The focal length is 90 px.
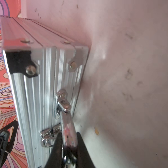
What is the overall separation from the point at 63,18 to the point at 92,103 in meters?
0.097

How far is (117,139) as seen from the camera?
0.271 ft

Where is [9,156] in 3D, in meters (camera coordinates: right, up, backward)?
(-0.542, -0.491, -0.600)

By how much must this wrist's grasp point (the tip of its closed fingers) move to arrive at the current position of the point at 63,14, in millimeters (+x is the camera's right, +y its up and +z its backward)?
(-8, 126, -13)

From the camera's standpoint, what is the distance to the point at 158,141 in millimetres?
62

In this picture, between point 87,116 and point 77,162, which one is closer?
point 77,162

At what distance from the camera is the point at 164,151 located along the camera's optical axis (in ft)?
0.199

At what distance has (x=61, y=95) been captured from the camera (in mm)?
90

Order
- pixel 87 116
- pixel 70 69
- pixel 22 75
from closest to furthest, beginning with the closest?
1. pixel 22 75
2. pixel 70 69
3. pixel 87 116

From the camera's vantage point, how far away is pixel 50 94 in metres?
0.084

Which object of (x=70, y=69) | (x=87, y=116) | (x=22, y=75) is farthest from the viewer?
(x=87, y=116)

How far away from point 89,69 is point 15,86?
0.213 ft

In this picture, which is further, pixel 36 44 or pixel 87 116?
pixel 87 116

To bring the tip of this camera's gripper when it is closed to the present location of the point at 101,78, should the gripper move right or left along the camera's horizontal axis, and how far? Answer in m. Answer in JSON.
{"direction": "right", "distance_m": 0.030}

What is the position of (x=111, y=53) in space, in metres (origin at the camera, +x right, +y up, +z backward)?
(0.019, 0.021, -0.073)

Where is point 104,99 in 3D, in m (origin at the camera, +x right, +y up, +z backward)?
(0.017, -0.012, -0.085)

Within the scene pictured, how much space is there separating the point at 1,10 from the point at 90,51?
39.8 centimetres

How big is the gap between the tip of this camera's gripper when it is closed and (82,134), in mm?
32

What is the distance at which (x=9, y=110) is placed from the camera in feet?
2.366

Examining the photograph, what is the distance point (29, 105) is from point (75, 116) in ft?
0.213

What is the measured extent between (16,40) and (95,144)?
0.388 feet

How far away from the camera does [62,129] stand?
79mm

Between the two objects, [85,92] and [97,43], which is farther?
[85,92]

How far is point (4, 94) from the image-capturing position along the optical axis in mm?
563

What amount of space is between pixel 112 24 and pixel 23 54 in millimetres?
63

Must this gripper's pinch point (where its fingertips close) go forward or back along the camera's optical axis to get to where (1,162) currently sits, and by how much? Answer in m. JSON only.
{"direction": "forward", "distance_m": 0.101}

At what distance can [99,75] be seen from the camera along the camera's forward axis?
84 mm
